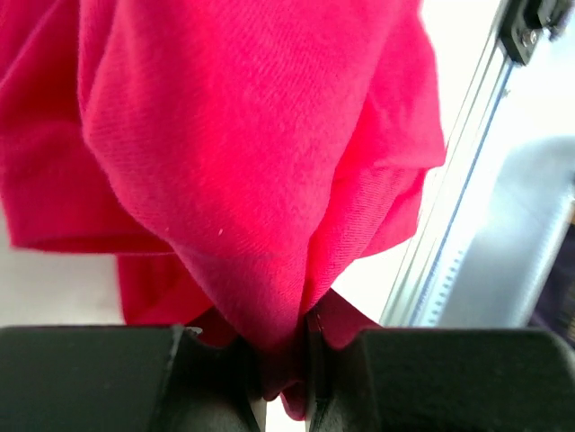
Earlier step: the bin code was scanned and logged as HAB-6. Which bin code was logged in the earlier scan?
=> The logged bin code was HAB-6.
Which is closer to the camera if you compare the spot at pixel (161, 213) and the spot at pixel (11, 155)?
=> The spot at pixel (161, 213)
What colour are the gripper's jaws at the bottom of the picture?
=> The gripper's jaws are black.
Camera-to-red shirt at (252, 162) range?
=> 0.070 meters
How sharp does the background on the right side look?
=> Blurry and out of focus.
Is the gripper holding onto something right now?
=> Yes, fabric is pinched between its jaws.
